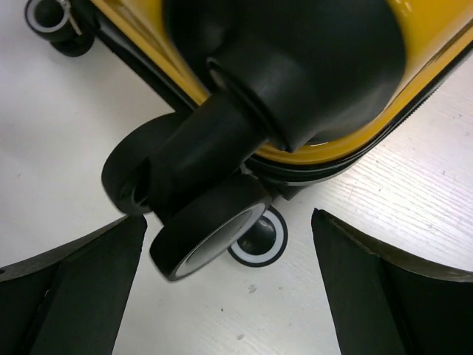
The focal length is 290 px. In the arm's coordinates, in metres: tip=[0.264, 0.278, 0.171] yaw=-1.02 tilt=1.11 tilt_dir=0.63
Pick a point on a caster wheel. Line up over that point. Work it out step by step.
Caster wheel: at (261, 245)
Going straight down, the gripper lands at: (227, 217)
Gap right in the image ≈ 0.006 m
Gap up in the image ≈ -0.014 m
Image right, in the arm's axes = (cos(yaw), sin(yaw)) = (cos(-1.02), sin(-1.02)) = (0.523, -0.852)
Image up, in the arm's axes = (-sin(yaw), cos(yaw)) = (0.852, 0.523)
Move = gap right × image right + gap up × image up = 0.006 × (0.523, -0.852) + (-0.014) × (0.852, 0.523) = (-0.009, -0.012) m
Target = tip + move = (0.264, 0.278) + (-0.009, -0.012) = (0.255, 0.266) m
Distance to move = √((-0.009)² + (-0.012)²) = 0.015 m
Lined up to begin with (within 0.02 m)? 0.015 < 0.02, so yes
